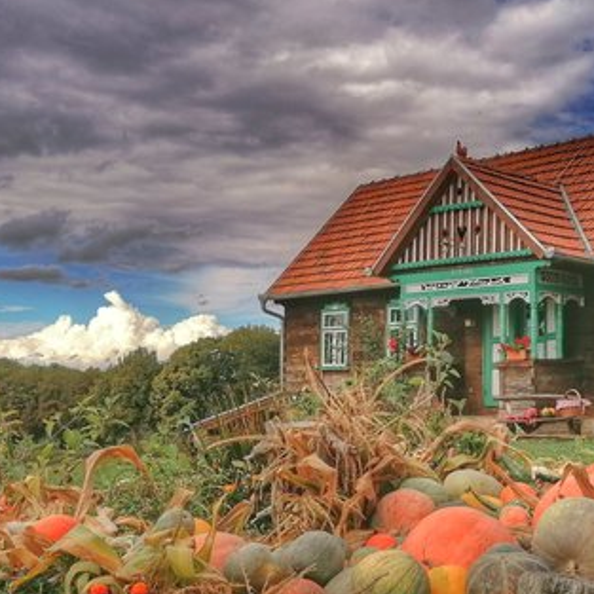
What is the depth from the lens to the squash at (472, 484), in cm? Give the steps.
Edge pixels: (443, 485), (502, 485)
Real size across the line of sight ≈ 34.1 cm
Size in the image = 502 - 443 = 59 px
Focal length ≈ 970 px
Depth = focal length × real size / size in the image = 970 × 34.1 / 59 = 560.6 cm
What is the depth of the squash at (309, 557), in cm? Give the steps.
Edge pixels: (283, 544), (343, 569)
Real size across the line of sight ≈ 29.0 cm
Size in the image = √((343 - 283)² + (569 - 544)²) = 65 px
Depth = focal length × real size / size in the image = 970 × 29.0 / 65 = 432.8 cm
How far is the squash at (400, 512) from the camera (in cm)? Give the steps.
Edge pixels: (376, 531), (422, 491)
Real size across the line of sight ≈ 31.8 cm
Size in the image = √((422 - 376)² + (531 - 491)²) = 61 px
Depth = focal length × real size / size in the image = 970 × 31.8 / 61 = 505.7 cm
